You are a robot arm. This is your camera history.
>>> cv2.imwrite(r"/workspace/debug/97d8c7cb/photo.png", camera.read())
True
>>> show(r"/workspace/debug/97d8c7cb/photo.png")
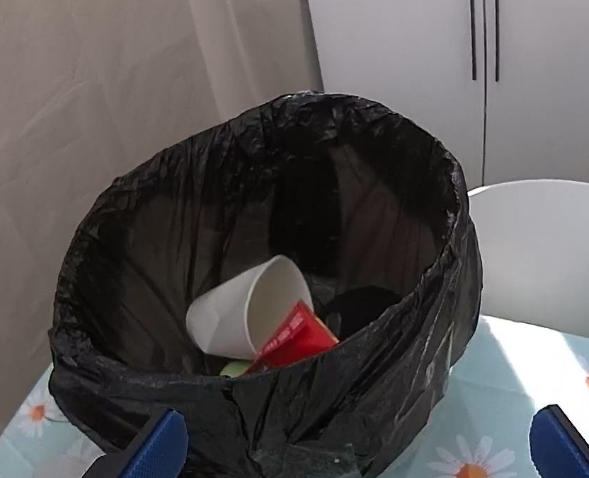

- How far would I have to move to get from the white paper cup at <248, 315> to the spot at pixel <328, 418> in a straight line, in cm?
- Roughly 16.1 centimeters.
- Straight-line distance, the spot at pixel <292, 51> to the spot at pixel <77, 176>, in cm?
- That's roughly 72.9 centimeters.
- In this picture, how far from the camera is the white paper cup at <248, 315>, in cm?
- That's 31.8 centimeters.
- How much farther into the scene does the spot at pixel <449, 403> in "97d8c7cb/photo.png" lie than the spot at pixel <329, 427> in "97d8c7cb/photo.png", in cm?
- The spot at pixel <449, 403> in "97d8c7cb/photo.png" is 13.7 centimeters farther back.
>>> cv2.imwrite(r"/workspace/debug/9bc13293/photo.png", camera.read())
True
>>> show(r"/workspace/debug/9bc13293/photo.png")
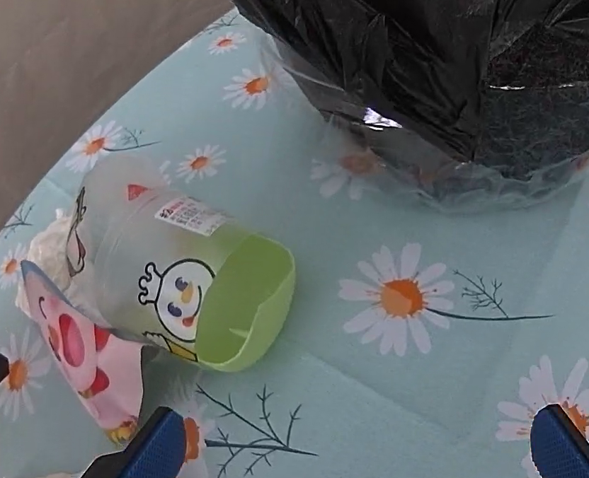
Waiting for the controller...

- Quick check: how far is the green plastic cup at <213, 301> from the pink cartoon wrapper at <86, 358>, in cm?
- Roughly 6.9 centimeters in a straight line.
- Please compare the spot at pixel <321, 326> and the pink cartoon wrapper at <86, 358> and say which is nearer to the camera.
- Closer: the pink cartoon wrapper at <86, 358>
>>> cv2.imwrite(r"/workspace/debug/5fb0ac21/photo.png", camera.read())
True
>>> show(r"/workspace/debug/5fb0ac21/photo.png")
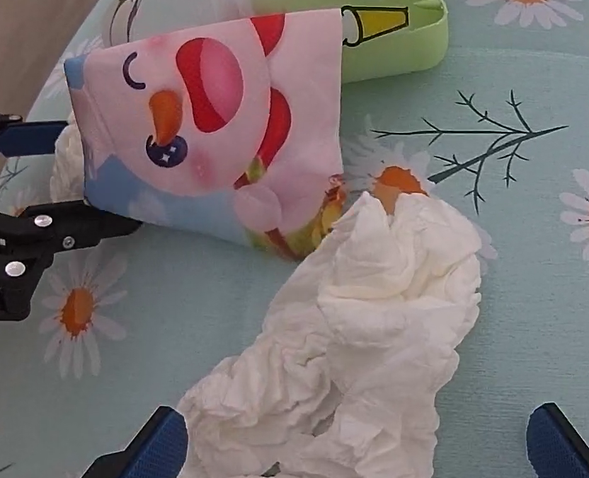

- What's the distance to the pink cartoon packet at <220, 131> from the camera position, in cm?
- 12.2 centimeters, roughly.
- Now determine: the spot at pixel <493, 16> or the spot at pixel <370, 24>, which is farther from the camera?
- I think the spot at pixel <493, 16>.
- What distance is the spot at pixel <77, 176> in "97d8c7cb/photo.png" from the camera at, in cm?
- Approximately 66.4 centimeters.
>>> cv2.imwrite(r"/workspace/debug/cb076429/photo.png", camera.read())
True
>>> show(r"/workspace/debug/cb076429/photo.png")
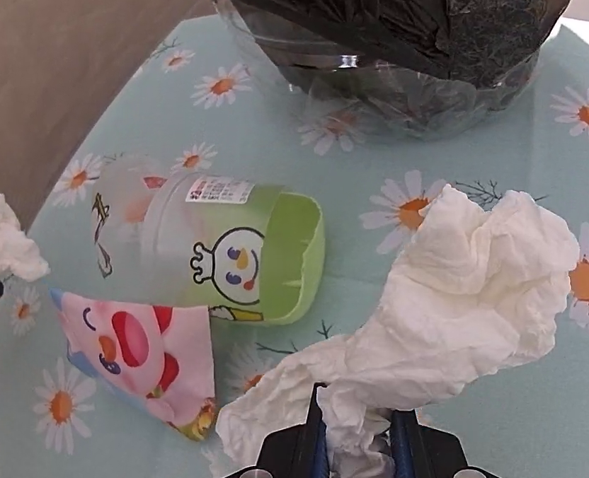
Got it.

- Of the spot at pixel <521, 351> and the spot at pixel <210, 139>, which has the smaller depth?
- The spot at pixel <521, 351>, it seems.
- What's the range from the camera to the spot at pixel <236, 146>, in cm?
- 32.1 centimeters.
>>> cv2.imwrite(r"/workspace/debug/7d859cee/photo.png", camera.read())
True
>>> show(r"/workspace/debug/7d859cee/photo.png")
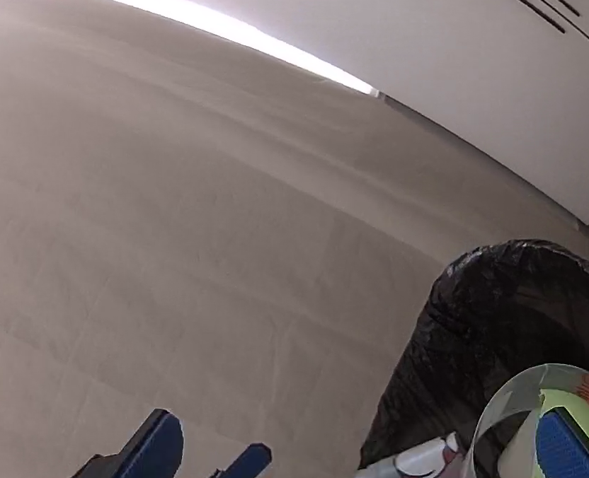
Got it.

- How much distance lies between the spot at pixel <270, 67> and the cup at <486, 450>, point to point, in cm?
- About 104.9 centimeters.
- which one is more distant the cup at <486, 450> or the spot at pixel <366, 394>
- My answer is the spot at pixel <366, 394>.
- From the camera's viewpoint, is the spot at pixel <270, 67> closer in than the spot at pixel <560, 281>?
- Nope.
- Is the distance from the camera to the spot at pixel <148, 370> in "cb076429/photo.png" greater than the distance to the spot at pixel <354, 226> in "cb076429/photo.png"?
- Nope.
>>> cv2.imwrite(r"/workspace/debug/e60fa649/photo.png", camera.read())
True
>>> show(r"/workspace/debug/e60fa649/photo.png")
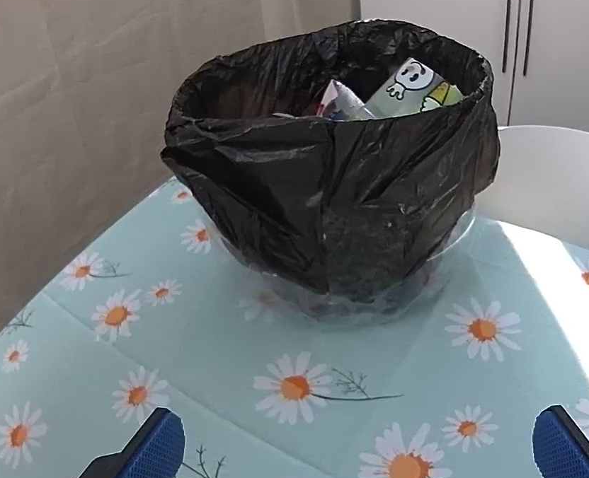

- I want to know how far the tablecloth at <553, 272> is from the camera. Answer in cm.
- 35.6 centimeters from the camera.
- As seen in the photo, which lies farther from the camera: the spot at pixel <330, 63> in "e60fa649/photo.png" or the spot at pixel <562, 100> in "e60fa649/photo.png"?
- I think the spot at pixel <562, 100> in "e60fa649/photo.png".
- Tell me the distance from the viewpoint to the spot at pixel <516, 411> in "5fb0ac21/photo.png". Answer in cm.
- It's roughly 10.6 centimeters from the lens.
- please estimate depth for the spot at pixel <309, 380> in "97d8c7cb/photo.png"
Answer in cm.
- 15.0 centimeters from the camera.
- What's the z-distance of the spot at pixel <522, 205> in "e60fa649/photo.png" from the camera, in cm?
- Maybe 47.6 centimeters.
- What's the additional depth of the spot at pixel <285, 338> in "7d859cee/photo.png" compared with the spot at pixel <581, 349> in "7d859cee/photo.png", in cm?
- Around 47.9 centimeters, I think.
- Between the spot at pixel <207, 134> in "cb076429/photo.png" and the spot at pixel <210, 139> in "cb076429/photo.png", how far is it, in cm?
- Around 0.8 centimeters, point to point.
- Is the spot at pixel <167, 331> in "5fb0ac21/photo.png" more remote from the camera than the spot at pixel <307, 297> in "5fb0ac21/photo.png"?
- Yep.
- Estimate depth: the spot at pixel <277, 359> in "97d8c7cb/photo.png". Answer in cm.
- It's about 26.3 centimeters away.
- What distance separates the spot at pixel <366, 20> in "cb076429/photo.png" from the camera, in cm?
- It's roughly 15.9 centimeters from the lens.
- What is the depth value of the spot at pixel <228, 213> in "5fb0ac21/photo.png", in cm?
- Close to 13.7 centimeters.
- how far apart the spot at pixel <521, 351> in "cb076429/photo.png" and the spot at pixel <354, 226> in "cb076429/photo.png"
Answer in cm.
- My estimate is 16.5 centimeters.
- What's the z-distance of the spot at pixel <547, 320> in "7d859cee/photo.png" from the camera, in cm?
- 27.0 centimeters.
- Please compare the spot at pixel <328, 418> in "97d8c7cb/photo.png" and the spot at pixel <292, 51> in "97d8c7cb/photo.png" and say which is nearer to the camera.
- Should be the spot at pixel <328, 418> in "97d8c7cb/photo.png".
